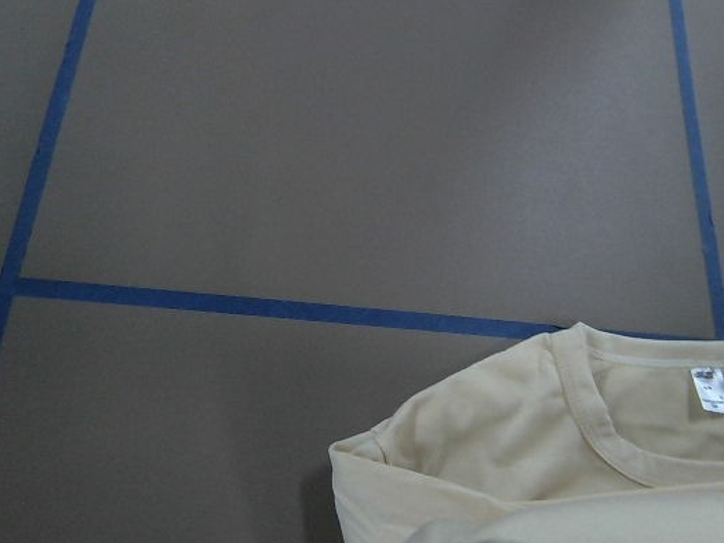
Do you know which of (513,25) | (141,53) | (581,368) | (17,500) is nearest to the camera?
(17,500)

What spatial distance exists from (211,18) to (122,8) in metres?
0.056

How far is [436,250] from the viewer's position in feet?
1.221

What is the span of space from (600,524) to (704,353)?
6.33 inches

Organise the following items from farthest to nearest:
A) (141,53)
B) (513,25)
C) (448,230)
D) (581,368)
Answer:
(513,25), (141,53), (448,230), (581,368)

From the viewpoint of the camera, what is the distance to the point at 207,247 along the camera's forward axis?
14.31 inches

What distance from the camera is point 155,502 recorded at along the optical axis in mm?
319

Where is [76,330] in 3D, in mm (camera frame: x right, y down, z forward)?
(-149, 31, 344)

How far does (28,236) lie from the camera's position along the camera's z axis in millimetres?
359

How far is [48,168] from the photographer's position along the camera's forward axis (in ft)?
1.224

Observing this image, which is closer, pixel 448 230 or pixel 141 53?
pixel 448 230

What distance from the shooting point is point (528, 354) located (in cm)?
35.1

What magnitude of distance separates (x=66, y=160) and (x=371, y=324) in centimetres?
19.9

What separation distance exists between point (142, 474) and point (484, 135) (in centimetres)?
27.3

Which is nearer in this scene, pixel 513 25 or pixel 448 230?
pixel 448 230

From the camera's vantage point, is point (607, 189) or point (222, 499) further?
point (607, 189)

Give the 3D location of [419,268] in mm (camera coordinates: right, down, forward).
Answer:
(33, -2, 368)

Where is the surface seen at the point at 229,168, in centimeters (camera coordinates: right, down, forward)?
(-7.8, -6.0, 38.1)

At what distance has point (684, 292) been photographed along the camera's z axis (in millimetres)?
374

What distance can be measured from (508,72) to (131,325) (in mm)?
279

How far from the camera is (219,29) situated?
0.412 meters

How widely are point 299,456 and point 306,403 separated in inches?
1.07

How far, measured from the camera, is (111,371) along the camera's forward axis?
0.338 m
